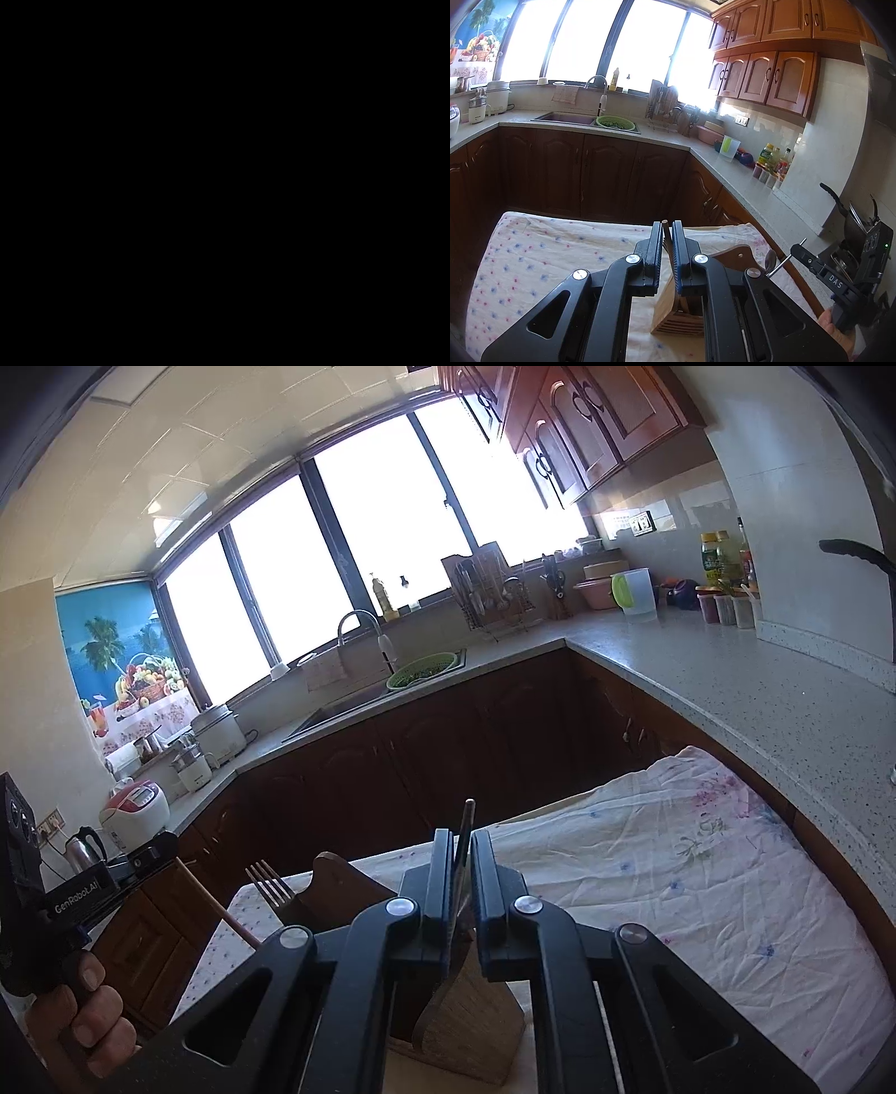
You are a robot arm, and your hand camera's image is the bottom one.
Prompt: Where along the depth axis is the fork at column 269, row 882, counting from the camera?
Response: That's 21.5 cm.

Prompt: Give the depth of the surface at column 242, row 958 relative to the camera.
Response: Its depth is about 35.2 cm.

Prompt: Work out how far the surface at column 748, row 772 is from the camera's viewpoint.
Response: That's 29.3 cm.

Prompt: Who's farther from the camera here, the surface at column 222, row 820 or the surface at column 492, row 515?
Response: the surface at column 492, row 515

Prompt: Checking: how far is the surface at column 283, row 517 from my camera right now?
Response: About 149.1 cm from the camera.

